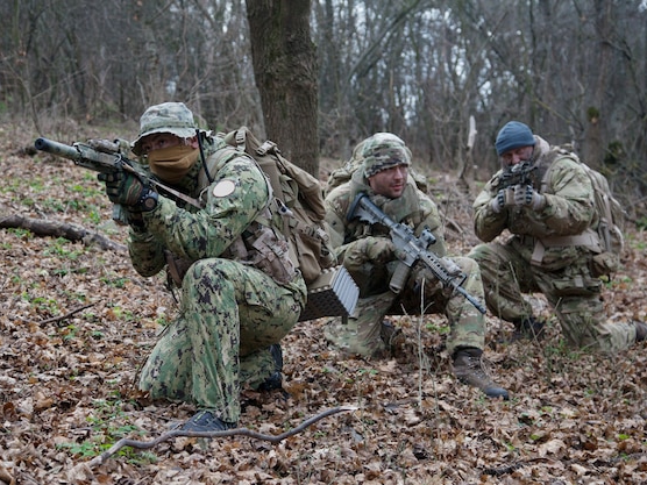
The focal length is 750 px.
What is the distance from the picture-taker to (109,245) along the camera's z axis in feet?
25.2

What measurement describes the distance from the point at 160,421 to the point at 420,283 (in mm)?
2516

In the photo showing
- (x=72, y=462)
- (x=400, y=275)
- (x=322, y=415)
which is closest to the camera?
(x=72, y=462)

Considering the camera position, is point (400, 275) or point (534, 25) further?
point (534, 25)

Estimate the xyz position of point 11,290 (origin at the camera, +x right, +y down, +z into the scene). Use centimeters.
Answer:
(-245, 37, 594)

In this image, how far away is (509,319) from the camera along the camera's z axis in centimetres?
676

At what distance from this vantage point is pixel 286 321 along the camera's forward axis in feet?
13.9

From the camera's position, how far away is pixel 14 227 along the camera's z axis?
25.0 ft

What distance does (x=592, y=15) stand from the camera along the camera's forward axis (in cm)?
1637

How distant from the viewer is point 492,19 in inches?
839

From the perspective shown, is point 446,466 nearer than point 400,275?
Yes

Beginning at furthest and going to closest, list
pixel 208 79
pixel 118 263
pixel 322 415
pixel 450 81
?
1. pixel 450 81
2. pixel 208 79
3. pixel 118 263
4. pixel 322 415

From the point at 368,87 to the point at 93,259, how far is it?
15069 mm

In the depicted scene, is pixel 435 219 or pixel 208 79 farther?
pixel 208 79

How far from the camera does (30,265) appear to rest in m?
6.63

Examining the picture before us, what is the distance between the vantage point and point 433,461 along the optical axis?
3.82 meters

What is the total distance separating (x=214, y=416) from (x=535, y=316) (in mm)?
4398

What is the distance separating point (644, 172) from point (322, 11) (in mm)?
8703

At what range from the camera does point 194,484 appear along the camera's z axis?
3087mm

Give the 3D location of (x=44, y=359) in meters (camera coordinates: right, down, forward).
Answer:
(-1.70, 0.72, 4.63)

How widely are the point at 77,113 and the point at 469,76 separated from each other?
8.18 m

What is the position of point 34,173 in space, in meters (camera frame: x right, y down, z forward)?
(-4.06, -0.96, 10.63)

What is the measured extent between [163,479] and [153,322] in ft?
9.20
